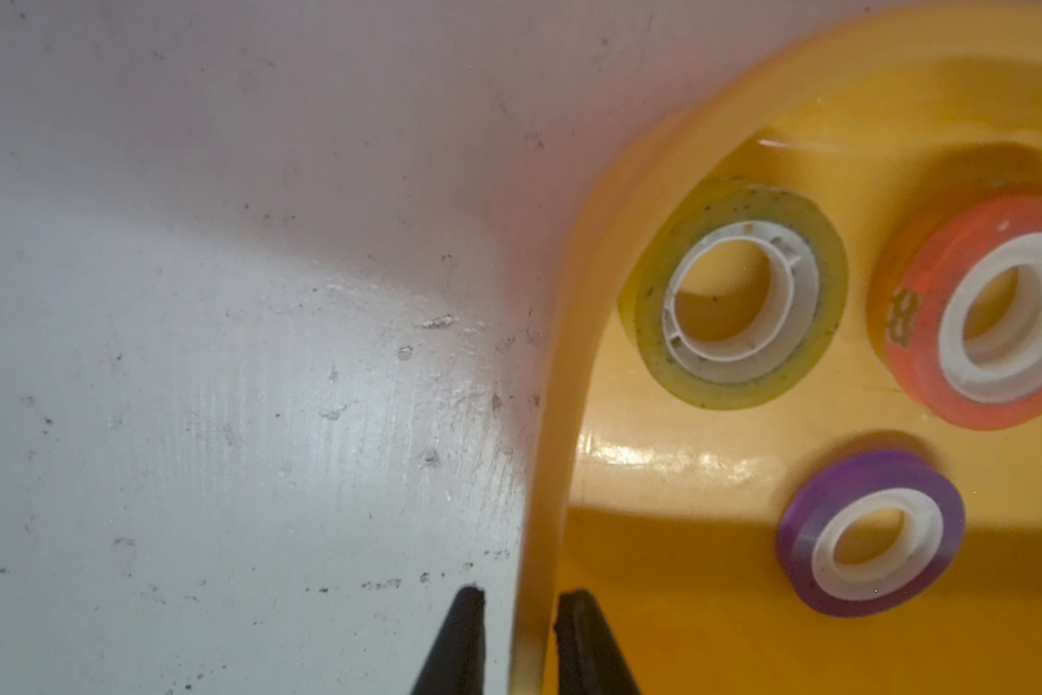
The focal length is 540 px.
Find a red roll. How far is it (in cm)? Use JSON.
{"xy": [919, 339], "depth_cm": 13.2}
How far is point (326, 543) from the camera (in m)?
0.160
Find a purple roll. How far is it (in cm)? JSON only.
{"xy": [801, 534], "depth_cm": 16.1}
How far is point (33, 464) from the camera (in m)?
0.144
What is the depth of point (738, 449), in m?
0.157
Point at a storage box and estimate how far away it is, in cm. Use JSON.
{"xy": [530, 675], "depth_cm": 8.4}
